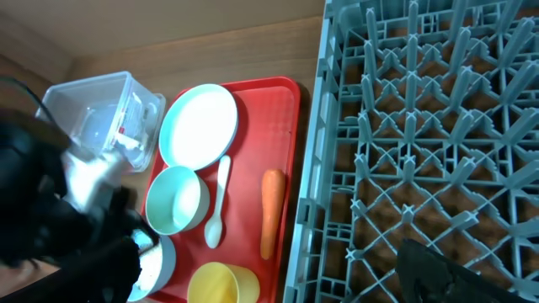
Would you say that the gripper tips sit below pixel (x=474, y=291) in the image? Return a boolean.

false

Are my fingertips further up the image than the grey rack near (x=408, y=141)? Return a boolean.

false

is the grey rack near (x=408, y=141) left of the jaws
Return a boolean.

false

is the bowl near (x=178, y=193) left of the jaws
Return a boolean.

true

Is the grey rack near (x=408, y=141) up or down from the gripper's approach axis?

down

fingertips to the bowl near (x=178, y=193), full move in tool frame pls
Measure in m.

left by 0.163m, down by 0.206m, forward by 0.348m

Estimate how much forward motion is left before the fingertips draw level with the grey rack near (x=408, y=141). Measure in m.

approx. 0.260m

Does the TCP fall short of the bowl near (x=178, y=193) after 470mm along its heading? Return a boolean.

false

